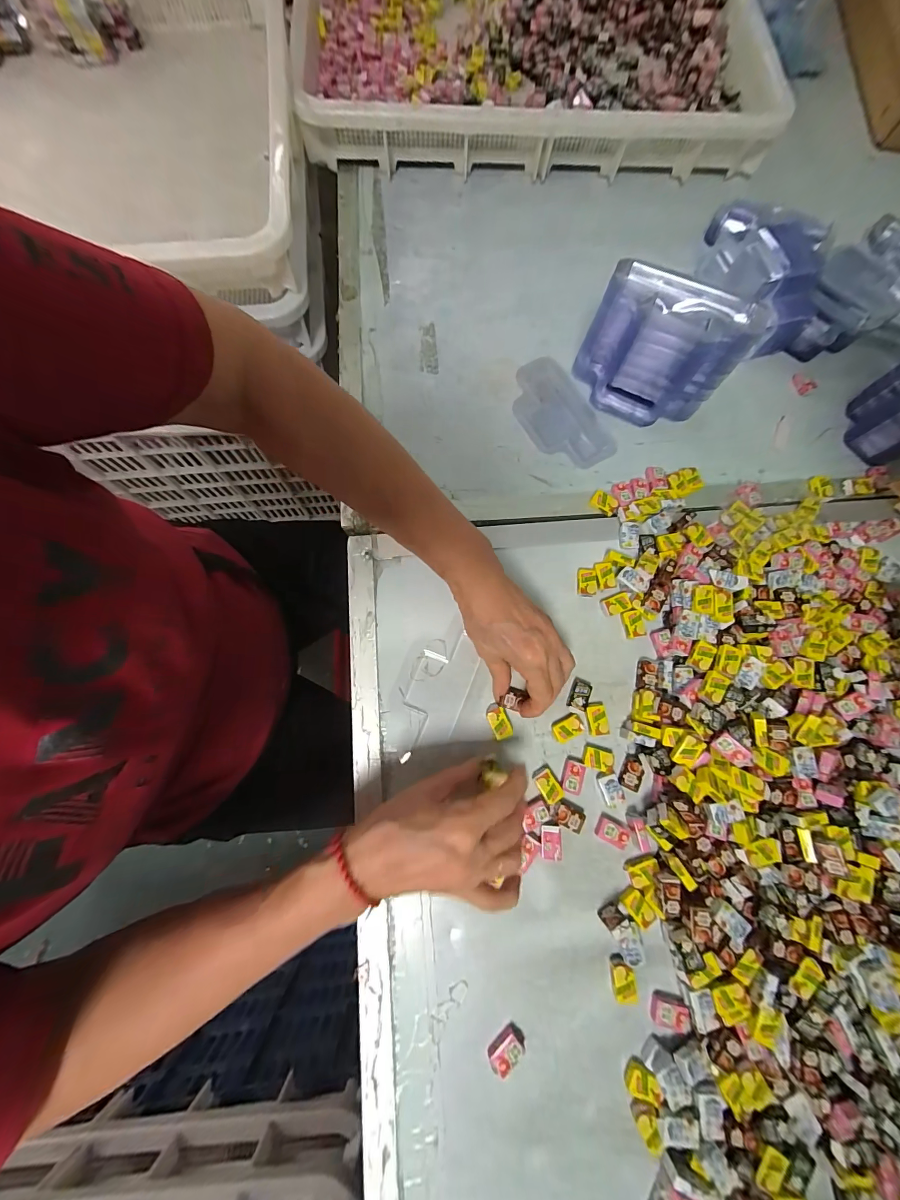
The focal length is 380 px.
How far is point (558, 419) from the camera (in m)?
0.413
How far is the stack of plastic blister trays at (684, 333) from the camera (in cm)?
38.0
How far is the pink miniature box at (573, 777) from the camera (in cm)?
33.4
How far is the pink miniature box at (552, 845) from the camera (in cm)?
31.9
